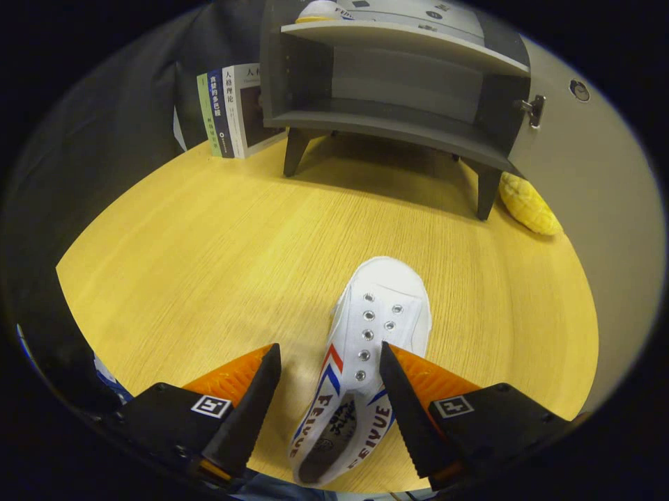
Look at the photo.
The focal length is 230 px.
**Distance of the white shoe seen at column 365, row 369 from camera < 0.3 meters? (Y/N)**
Y

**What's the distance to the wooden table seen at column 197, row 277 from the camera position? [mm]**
around 232 millimeters

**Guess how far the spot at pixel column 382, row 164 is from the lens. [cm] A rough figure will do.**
around 40 centimeters

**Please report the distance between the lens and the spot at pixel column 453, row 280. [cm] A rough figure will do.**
around 24 centimeters

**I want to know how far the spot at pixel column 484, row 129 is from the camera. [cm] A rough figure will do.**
around 30 centimeters

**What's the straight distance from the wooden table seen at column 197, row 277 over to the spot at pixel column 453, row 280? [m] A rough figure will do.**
around 0.30 meters

